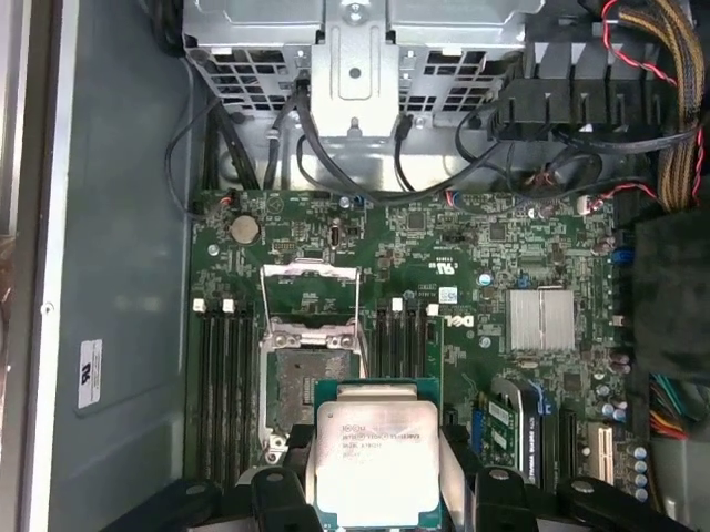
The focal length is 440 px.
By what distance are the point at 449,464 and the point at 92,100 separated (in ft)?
0.709

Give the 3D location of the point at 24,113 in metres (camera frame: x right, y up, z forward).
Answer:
(-0.129, 0.062, 0.171)

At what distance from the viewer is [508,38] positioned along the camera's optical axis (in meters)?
0.244

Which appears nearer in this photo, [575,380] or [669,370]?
[669,370]

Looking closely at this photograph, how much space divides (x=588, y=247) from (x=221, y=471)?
304mm

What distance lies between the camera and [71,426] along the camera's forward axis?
0.191m

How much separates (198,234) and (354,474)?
0.224 meters

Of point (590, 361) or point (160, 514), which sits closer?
point (160, 514)

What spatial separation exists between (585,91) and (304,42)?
0.526 ft

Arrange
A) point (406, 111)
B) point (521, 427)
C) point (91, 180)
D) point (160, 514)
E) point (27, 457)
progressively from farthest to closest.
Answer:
point (406, 111) → point (521, 427) → point (91, 180) → point (27, 457) → point (160, 514)

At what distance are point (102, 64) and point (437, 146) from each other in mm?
224

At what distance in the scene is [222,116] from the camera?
325mm

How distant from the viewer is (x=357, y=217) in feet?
1.044

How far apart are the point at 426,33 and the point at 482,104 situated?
0.088m

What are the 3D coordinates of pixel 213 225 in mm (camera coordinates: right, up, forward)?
(-101, 33, 320)

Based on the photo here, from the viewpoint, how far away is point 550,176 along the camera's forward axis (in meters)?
0.310

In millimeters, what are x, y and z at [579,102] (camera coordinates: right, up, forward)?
(128, 95, 245)

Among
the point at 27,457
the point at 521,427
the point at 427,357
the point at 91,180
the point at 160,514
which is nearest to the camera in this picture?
the point at 160,514

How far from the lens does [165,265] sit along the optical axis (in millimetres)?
285

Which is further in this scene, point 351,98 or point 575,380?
point 575,380

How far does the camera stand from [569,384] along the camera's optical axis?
30.6 centimetres

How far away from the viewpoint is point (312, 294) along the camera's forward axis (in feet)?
1.032

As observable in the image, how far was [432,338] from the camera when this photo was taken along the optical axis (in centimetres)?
30.3
